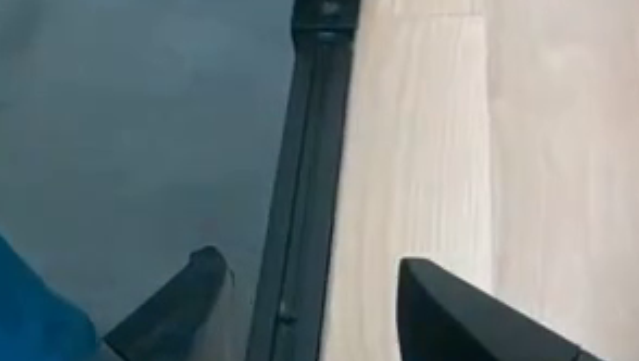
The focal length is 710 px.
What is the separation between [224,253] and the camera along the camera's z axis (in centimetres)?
127.2

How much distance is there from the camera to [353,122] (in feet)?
0.773

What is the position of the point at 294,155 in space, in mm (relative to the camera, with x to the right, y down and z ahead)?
(-9, -8, 232)

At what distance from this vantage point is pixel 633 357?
0.185 meters

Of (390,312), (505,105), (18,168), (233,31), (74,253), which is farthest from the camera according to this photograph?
(233,31)

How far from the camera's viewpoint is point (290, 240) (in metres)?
0.217

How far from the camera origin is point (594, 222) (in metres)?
0.206

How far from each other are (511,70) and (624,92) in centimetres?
3.5

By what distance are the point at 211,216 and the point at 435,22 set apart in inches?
43.22

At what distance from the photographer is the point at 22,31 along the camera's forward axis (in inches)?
65.63

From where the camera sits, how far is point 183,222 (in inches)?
51.84

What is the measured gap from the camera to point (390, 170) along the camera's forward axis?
0.224 m

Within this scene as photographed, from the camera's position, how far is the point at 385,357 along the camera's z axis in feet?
0.633

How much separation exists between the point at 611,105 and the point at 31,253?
1278 mm

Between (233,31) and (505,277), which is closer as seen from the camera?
(505,277)

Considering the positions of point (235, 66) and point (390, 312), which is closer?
point (390, 312)

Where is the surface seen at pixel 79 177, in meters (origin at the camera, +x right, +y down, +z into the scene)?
(-0.490, -0.006, 1.403)

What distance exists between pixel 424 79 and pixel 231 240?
107.4cm

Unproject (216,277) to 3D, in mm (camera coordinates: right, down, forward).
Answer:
(-14, 13, 96)

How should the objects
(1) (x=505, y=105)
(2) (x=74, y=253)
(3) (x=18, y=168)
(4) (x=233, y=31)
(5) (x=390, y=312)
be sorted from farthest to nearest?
1. (4) (x=233, y=31)
2. (3) (x=18, y=168)
3. (2) (x=74, y=253)
4. (1) (x=505, y=105)
5. (5) (x=390, y=312)

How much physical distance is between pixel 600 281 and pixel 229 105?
1.301 m

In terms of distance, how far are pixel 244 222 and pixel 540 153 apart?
1.103 m

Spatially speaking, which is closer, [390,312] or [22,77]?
[390,312]
